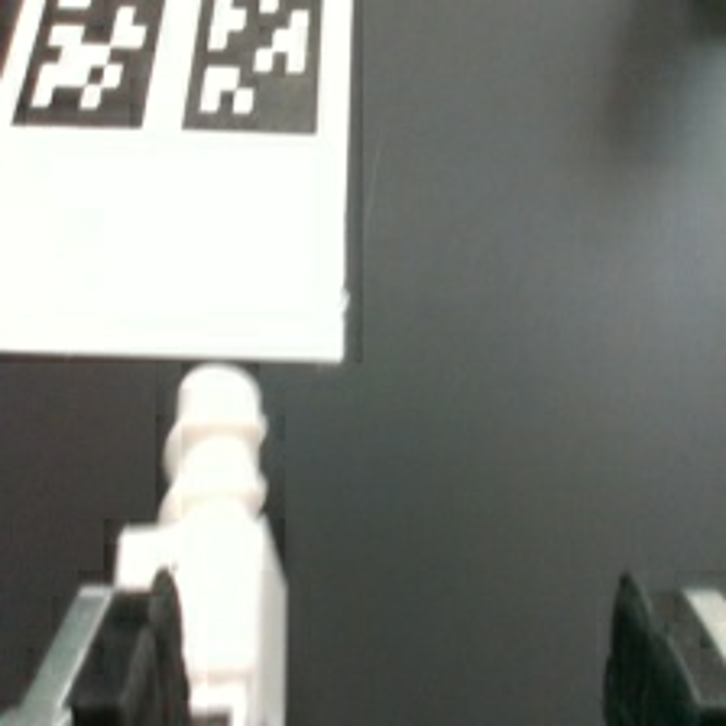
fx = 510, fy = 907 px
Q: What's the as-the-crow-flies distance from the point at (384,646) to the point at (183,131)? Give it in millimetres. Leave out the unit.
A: 124
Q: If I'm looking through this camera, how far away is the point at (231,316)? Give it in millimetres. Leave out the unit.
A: 162
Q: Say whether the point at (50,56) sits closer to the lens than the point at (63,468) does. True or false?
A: False.
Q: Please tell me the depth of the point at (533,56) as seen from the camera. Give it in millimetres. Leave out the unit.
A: 191
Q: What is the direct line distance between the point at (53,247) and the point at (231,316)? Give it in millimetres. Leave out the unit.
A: 63
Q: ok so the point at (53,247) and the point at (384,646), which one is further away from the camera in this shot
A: point at (53,247)
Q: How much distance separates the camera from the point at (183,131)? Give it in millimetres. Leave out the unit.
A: 184
